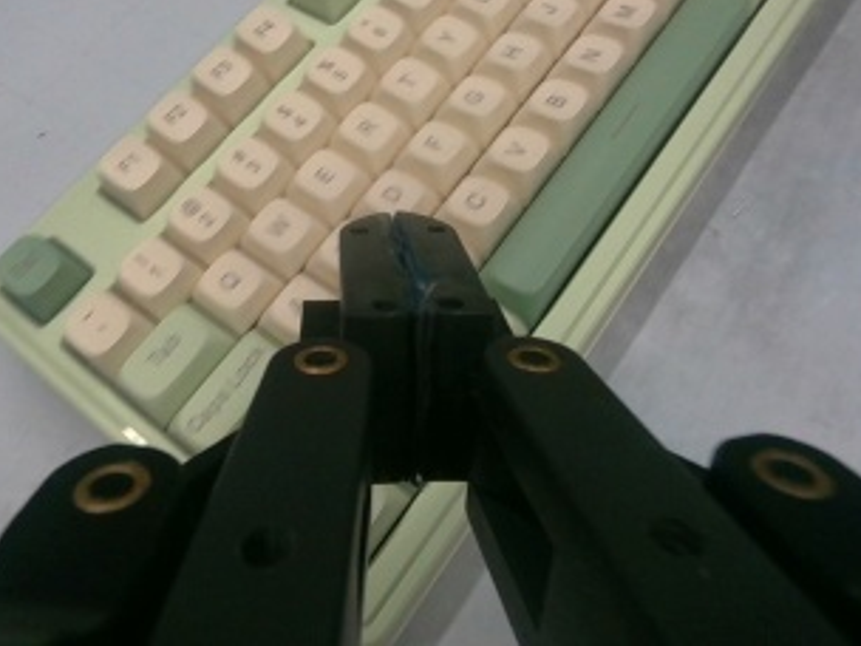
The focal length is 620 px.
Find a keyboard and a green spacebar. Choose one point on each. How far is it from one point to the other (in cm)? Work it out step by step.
Keyboard: pixel (508, 100), depth ≈ 16.7 cm
Green spacebar: pixel (548, 242), depth ≈ 14.7 cm
Difference in the image plane ≈ 4.1 cm
Depth difference = 16.7 − 14.7 = 2.0 cm
Distance = √(difference in the image plane² + depth difference²) = √(4.1² + 2.0²) = 4.6 cm
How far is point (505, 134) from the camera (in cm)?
16.2
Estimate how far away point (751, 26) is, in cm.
17.3
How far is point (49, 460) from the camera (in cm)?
17.5
